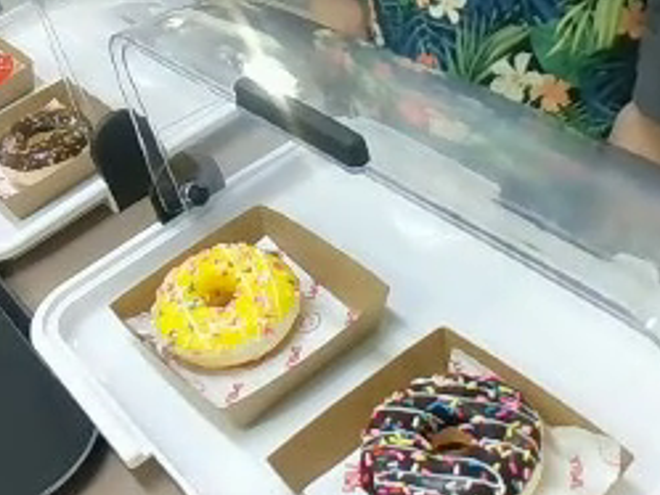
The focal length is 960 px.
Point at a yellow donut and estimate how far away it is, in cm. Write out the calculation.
Pixel: (226, 308)
Edges: (155, 305), (298, 305)
Apparent size = 298 - 155 = 143 px
Physical size ~ 9.3 cm
Distance = focal length * physical size / apparent size = 960 * 9.3 / 143 = 62.4 cm
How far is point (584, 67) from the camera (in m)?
0.658
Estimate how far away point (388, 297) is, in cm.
60.6
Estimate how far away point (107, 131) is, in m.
0.717
